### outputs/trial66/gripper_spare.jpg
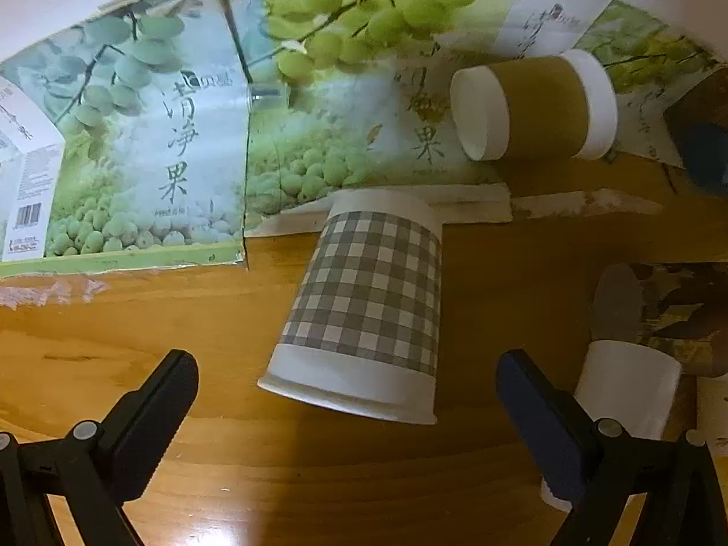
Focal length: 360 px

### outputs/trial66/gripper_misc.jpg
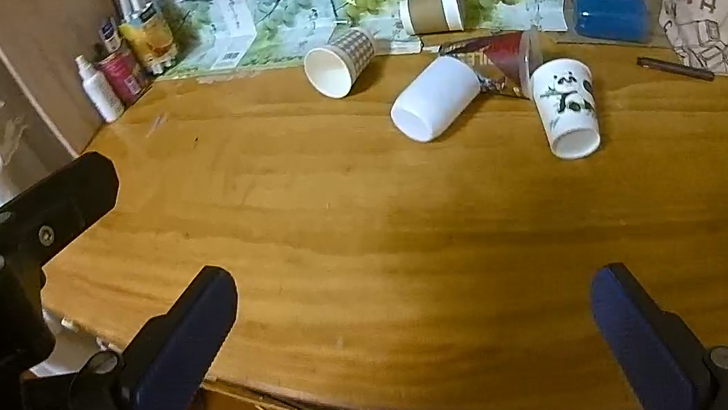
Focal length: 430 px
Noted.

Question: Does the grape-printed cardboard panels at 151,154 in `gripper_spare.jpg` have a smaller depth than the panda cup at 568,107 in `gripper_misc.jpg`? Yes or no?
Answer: yes

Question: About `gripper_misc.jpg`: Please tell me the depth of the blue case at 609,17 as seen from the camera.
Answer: 509 millimetres

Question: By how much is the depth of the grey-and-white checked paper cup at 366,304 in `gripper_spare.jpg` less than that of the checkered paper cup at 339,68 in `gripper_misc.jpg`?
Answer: 398 millimetres

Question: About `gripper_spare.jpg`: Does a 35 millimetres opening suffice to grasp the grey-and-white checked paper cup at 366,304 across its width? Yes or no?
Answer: no

